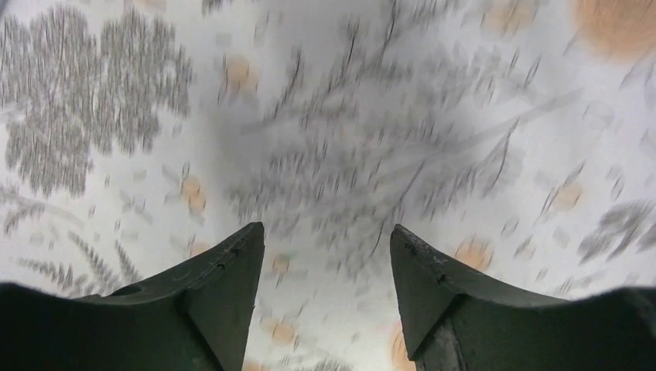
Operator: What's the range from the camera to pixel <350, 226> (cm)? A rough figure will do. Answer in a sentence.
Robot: The camera is 16 centimeters from pixel <350, 226>.
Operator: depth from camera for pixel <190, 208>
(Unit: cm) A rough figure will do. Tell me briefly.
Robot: About 17 centimeters from the camera.
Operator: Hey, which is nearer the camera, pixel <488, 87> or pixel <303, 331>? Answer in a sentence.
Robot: Pixel <488, 87> is nearer the lens.
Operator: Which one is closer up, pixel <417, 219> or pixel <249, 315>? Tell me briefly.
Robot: Closer: pixel <249, 315>
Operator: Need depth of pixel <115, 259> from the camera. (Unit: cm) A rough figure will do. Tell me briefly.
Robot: Looks like 18 centimeters.
